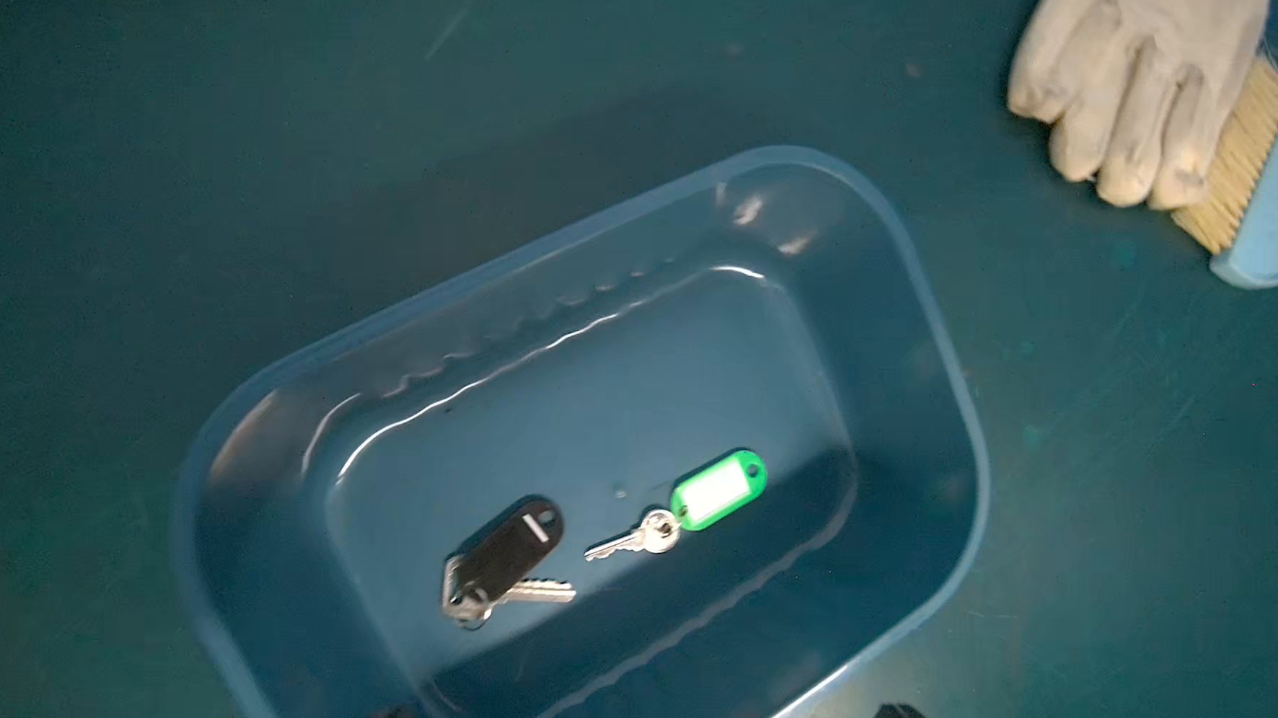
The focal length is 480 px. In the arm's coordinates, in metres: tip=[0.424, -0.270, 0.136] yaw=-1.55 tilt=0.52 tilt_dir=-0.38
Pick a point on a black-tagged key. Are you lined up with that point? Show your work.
Black-tagged key: pixel (495, 564)
Where the gripper would land: (587, 553)
Error right in the picture ≈ -0.038 m
Error up in the picture ≈ -0.001 m
Picture right, in the arm's axes = (cos(yaw), sin(yaw)) = (cos(-1.55), sin(-1.55)) = (0.021, -1.000)
Picture up, in the arm's axes = (-sin(yaw), cos(yaw)) = (1.000, 0.021)
Move = error right * picture right + error up * picture up = -0.038 * (0.021, -1.000) + (-0.001) * (1.000, 0.021) = (-0.002, 0.038) m
Goal = tip + move = (0.424, -0.270) + (-0.002, 0.038) = (0.422, -0.232) m
Distance to move = sqrt((-0.002)^2 + 0.038^2) = 0.038 m
Lined up (within 0.02 m)? 0.038 >= 0.02, so no
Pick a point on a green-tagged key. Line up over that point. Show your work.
Green-tagged key: pixel (707, 496)
Where the gripper would land: (587, 553)
Error right in the picture ≈ 0.053 m
Error up in the picture ≈ 0.022 m
Picture right, in the arm's axes = (cos(yaw), sin(yaw)) = (cos(-1.55), sin(-1.55)) = (0.021, -1.000)
Picture up, in the arm's axes = (-sin(yaw), cos(yaw)) = (1.000, 0.021)
Move = error right * picture right + error up * picture up = 0.053 * (0.021, -1.000) + 0.022 * (1.000, 0.021) = (0.023, -0.053) m
Goal = tip + move = (0.424, -0.270) + (0.023, -0.053) = (0.447, -0.323) m
Distance to move = sqrt(0.023^2 + (-0.053)^2) = 0.058 m
Lined up already (within 0.02 m)? 0.058 >= 0.02, so no
